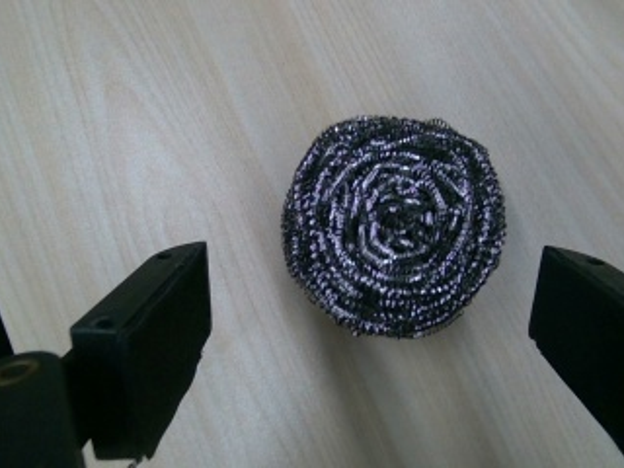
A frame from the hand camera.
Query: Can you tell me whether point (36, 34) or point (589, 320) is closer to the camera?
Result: point (589, 320)
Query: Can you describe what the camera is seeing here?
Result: A coiled metal scourer sits on a pale surface with a wood grain. Black gripper fingers reach in from the left and right edges of the view, with the scourer lying between and a little beyond them.
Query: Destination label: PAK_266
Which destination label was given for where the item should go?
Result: PAK_266
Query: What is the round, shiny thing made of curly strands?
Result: A metal scourer
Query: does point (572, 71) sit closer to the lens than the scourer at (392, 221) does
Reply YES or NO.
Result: NO
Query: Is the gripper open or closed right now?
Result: The gripper is open.
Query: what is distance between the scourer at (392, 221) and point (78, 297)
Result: 114 mm
